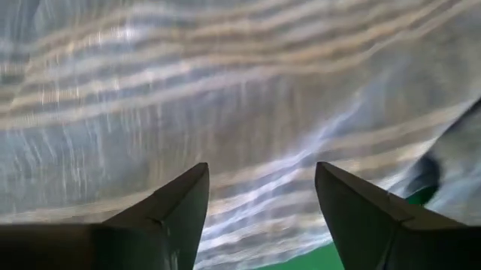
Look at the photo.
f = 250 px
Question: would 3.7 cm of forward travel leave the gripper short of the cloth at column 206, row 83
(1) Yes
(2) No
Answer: 1

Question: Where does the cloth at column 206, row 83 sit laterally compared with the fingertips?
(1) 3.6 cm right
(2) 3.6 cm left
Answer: 2

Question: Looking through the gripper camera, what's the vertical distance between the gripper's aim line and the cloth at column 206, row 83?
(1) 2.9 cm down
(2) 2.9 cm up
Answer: 2

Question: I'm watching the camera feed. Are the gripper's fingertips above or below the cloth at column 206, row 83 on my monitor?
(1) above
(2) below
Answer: 2

